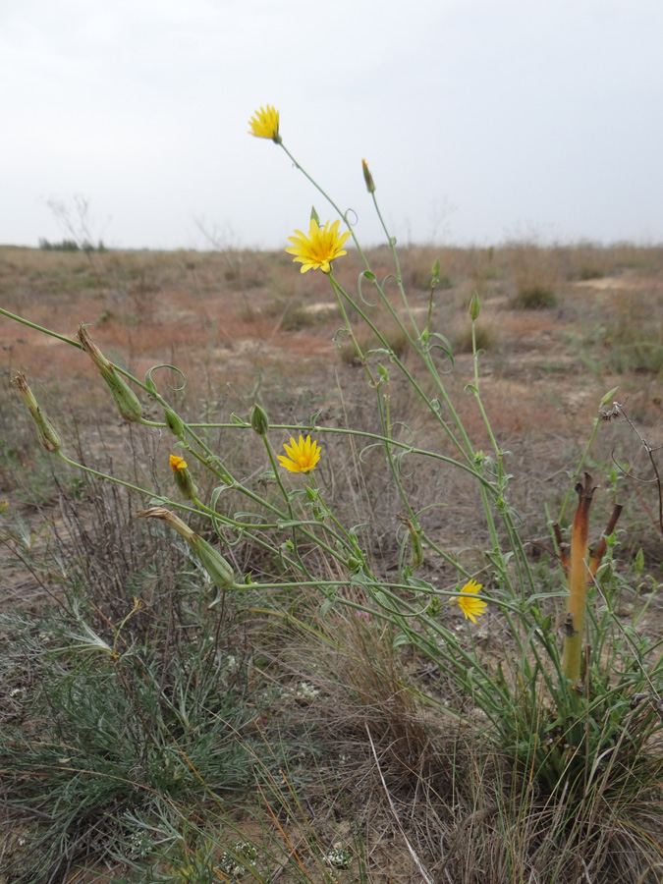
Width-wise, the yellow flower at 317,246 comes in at 1.2 inches.
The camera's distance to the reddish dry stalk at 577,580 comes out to 12.1 inches.
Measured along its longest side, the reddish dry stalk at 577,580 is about 4.0 inches.
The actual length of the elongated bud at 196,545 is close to 1.7 inches.
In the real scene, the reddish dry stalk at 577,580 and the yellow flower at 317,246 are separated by 8.0 inches, point to point.
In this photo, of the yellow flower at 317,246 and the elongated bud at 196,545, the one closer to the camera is the elongated bud.
